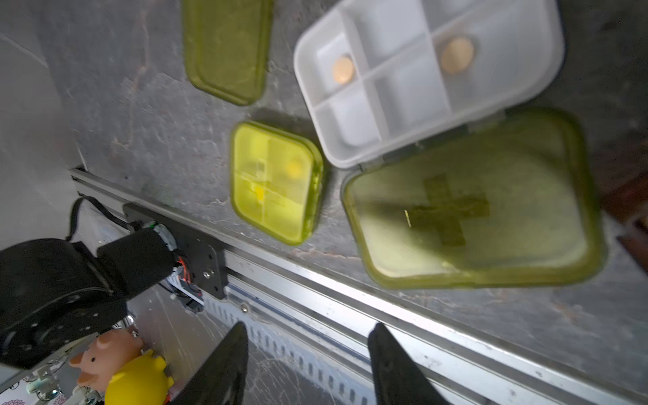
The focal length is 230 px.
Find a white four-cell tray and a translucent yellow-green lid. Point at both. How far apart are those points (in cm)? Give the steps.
White four-cell tray: pixel (401, 102), depth ≈ 10.8 cm
Translucent yellow-green lid: pixel (277, 165), depth ≈ 14.2 cm
Offset across the image ≈ 6.8 cm
Depth offset = 14.2 - 10.8 = 3.4 cm
Total distance = √(offset across the image² + depth offset²) = √(6.8² + 3.4²) = 7.6 cm
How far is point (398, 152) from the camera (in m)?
0.115
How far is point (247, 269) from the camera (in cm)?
22.8
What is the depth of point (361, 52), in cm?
9.7
